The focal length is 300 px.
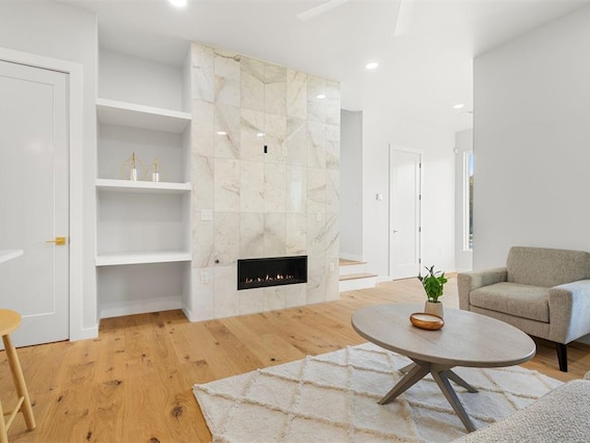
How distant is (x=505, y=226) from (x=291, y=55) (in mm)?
3104

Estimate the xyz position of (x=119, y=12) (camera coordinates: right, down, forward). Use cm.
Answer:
(-164, -195, 277)

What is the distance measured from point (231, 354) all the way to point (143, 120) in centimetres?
261

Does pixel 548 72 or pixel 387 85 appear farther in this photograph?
pixel 387 85

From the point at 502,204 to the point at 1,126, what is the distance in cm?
492

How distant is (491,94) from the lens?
356 centimetres

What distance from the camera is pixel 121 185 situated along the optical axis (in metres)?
2.94

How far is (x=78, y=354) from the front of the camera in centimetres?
243

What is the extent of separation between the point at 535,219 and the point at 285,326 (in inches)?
110

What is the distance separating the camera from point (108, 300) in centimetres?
341

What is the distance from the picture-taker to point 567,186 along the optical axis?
2.97m

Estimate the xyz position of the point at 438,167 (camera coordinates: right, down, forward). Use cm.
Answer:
(299, -112, 650)

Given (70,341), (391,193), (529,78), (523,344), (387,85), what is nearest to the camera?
(523,344)

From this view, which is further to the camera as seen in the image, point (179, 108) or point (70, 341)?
point (179, 108)

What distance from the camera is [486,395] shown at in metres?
1.90

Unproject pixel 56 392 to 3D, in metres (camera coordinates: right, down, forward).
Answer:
(-1.53, 1.09, 1.88)

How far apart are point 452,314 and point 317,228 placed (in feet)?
7.39

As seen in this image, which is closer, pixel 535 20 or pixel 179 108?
pixel 535 20

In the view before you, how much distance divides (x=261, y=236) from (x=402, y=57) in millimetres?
2708

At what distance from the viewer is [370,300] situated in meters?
4.32

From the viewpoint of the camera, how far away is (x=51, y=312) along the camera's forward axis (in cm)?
263

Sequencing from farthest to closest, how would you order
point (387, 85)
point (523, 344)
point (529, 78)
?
point (387, 85)
point (529, 78)
point (523, 344)

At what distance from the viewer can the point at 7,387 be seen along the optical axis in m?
1.92
